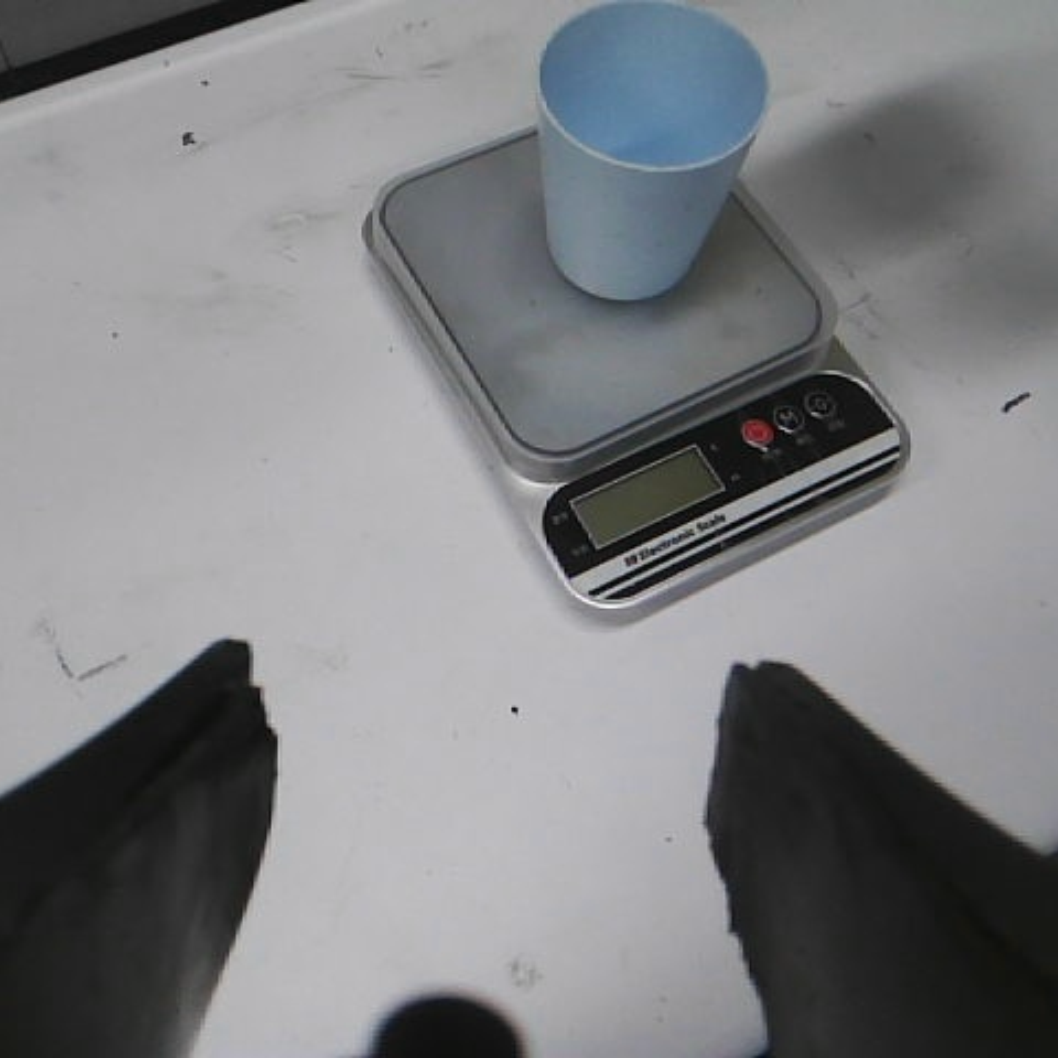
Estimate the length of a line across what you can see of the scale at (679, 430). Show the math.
Physical size ~ 14.5 cm
Opposite edges: (479, 426), (793, 251)
Size in pixels = sqrt((793 - 479)**2 + (426 - 251)**2) = 359 px
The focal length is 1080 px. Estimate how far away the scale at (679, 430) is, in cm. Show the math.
Depth = focal length * physical size / size in pixels = 1080 * 14.5 / 359 = 43.6 cm
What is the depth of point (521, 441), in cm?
38.3
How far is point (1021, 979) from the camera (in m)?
0.07
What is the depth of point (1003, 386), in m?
0.45
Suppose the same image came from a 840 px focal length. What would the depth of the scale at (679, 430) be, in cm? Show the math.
Depth = focal length * physical size / size in pixels = 840 * 14.5 / 359 = 33.9 cm
